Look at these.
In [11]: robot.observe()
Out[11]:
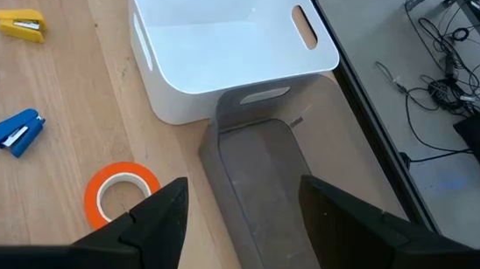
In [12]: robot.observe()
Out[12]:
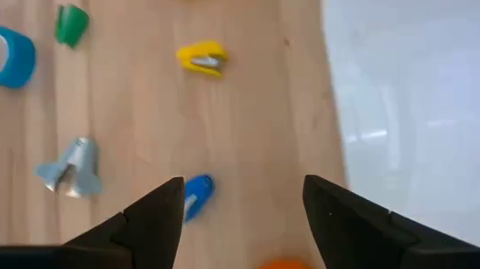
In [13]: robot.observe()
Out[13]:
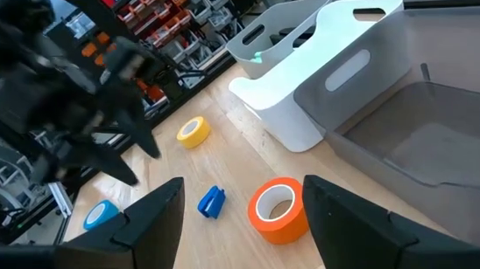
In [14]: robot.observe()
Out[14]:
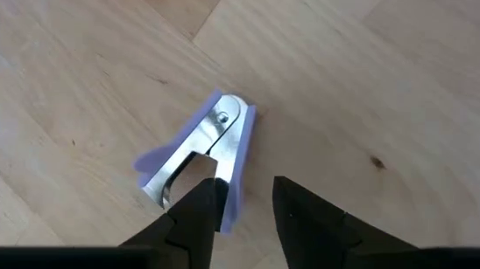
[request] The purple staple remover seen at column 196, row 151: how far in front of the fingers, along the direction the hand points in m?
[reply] 0.008
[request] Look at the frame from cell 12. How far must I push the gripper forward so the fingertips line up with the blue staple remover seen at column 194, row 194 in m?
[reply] 0.090
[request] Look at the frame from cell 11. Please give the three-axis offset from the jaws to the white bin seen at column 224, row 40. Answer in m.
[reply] 0.001 to the left, 0.047 up and 0.280 forward
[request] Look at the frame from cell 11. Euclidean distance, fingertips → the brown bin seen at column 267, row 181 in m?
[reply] 0.206
